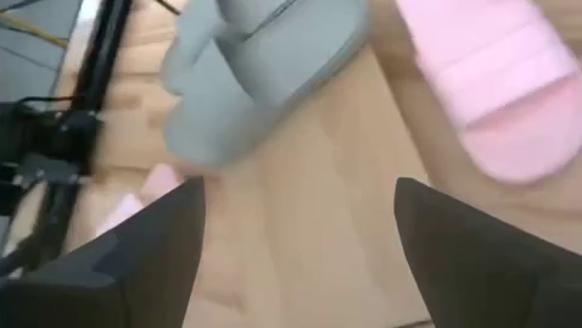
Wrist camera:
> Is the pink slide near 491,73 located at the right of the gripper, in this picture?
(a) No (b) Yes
(b)
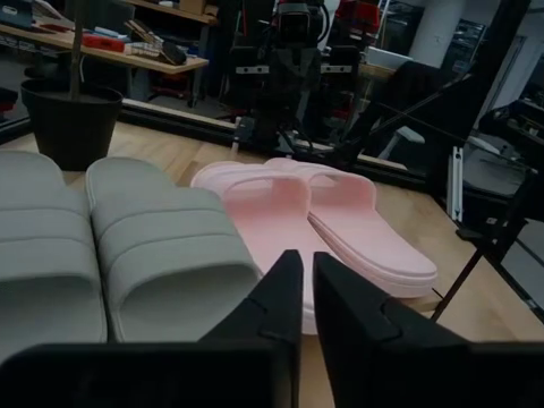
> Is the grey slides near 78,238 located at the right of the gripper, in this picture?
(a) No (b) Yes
(a)
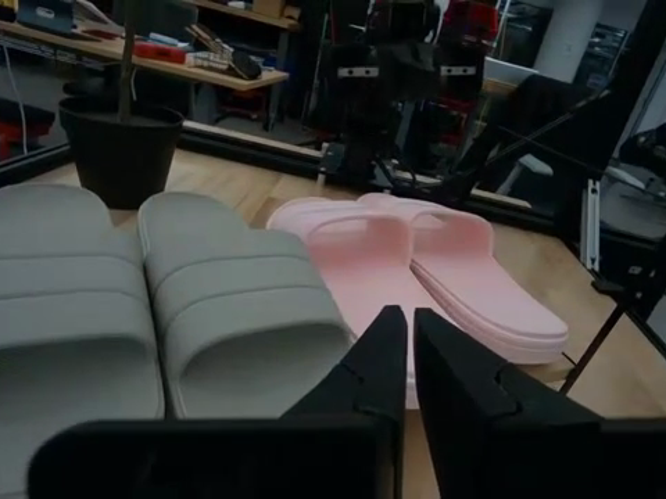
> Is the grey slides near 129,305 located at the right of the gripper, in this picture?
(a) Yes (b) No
(b)
